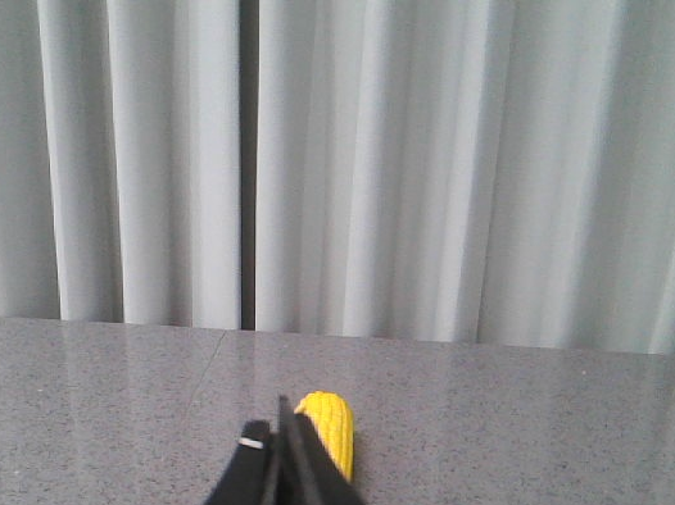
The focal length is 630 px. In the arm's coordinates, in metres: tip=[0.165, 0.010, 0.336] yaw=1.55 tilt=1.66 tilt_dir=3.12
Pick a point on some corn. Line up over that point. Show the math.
Corn: pixel (329, 410)
Where the gripper would land: below the image
Gap right in the image ≈ 0.040 m
Gap up in the image ≈ 0.372 m
Image right, in the arm's axes = (cos(yaw), sin(yaw)) = (cos(1.55), sin(1.55)) = (0.021, 1.000)
Image up, in the arm's axes = (-sin(yaw), cos(yaw)) = (-1.000, 0.021)
Move = gap right × image right + gap up × image up = 0.040 × (0.021, 1.000) + 0.372 × (-1.000, 0.021) = (-0.371, 0.048) m
Target = tip + move = (0.165, 0.010) + (-0.371, 0.048) = (-0.206, 0.058) m
Length of the move = √((-0.371)² + 0.048²) = 0.374 m
Lined up before the move (within 0.02 m)? 0.374 ≥ 0.02, so no
